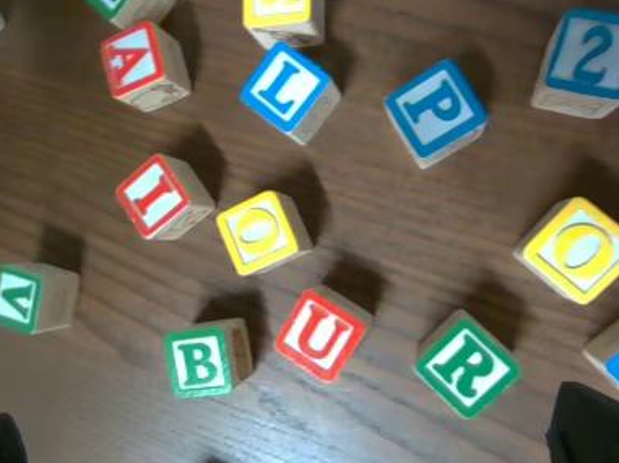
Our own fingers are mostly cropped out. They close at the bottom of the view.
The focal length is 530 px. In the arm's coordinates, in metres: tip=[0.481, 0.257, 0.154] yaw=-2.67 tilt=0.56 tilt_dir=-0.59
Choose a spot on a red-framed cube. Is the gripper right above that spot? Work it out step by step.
Red-framed cube: at (328, 322)
Where the gripper would land: (370, 344)
Offset right in the image ≈ -0.013 m
Offset up in the image ≈ 0.011 m
Image right, in the arm's axes = (cos(yaw), sin(yaw)) = (cos(-2.67), sin(-2.67)) = (-0.891, -0.454)
Image up, in the arm's axes = (-sin(yaw), cos(yaw)) = (0.454, -0.891)
Move = offset right · image right + offset up · image up = -0.013 · (-0.891, -0.454) + 0.011 · (0.454, -0.891) = (0.017, -0.004) m
Goal = tip + move = (0.481, 0.257) + (0.017, -0.004) = (0.498, 0.253) m
Distance to move = √(0.017² + (-0.004)²) = 0.017 m
Lined up (within 0.02 m)? 0.017 < 0.02, so yes
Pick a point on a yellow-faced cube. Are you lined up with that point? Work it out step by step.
Yellow-faced cube: at (577, 249)
Where the gripper would land: (370, 344)
Offset right in the image ≈ 0.079 m
Offset up in the image ≈ 0.041 m
Image right, in the arm's axes = (cos(yaw), sin(yaw)) = (cos(-2.67), sin(-2.67)) = (-0.891, -0.454)
Image up, in the arm's axes = (-sin(yaw), cos(yaw)) = (0.454, -0.891)
Move = offset right · image right + offset up · image up = 0.079 · (-0.891, -0.454) + 0.041 · (0.454, -0.891) = (-0.052, -0.072) m
Goal = tip + move = (0.481, 0.257) + (-0.052, -0.072) = (0.429, 0.185) m
Distance to move = √((-0.052)² + (-0.072)²) = 0.089 m
Lined up (within 0.02 m)? 0.089 ≥ 0.02, so no
